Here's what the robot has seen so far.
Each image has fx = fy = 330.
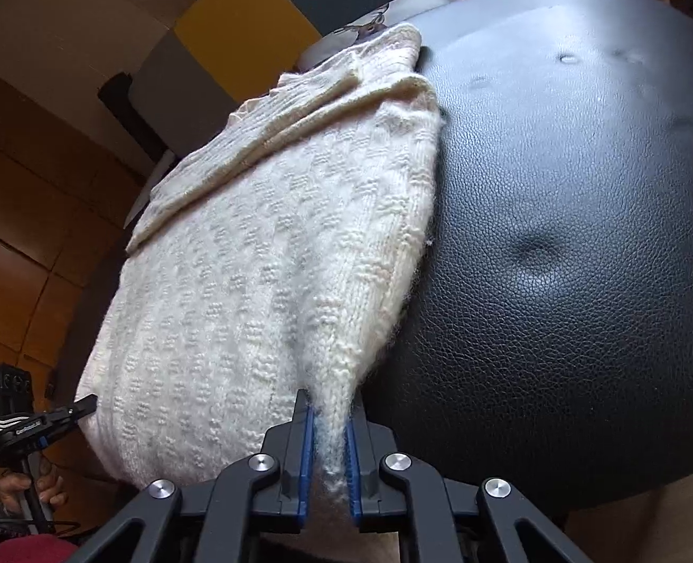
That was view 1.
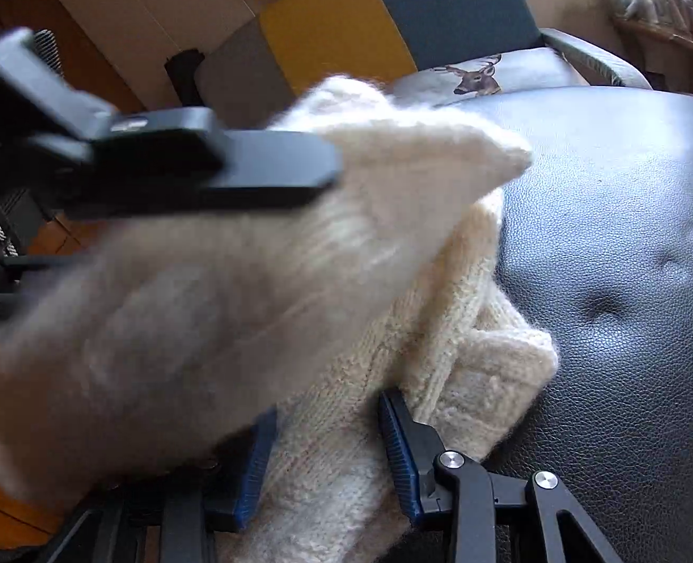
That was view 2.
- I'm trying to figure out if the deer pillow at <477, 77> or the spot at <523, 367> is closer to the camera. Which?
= spot at <523, 367>
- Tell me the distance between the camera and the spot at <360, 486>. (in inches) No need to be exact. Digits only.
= 4
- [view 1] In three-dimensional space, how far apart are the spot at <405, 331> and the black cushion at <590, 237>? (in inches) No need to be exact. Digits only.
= 4
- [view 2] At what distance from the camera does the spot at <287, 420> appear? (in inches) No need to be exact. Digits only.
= 4
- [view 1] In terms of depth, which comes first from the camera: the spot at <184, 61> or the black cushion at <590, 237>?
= black cushion at <590, 237>
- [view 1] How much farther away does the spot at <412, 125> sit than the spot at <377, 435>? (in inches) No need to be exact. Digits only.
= 4
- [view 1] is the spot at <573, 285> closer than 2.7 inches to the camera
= Nope.
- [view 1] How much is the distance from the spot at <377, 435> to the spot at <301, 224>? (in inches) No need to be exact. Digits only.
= 5
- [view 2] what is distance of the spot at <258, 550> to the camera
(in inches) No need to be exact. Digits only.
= 3
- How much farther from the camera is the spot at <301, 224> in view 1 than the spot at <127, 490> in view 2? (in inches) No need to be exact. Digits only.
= 5
